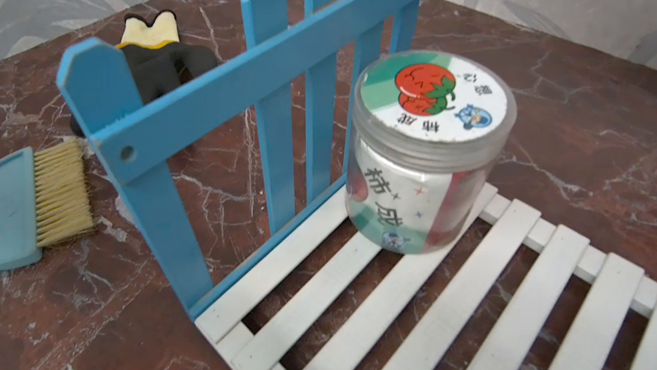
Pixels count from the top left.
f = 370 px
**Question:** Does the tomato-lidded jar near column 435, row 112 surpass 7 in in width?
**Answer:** no

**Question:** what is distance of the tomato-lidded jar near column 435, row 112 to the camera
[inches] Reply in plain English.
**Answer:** Roughly 7.4 in from the viewpoint.

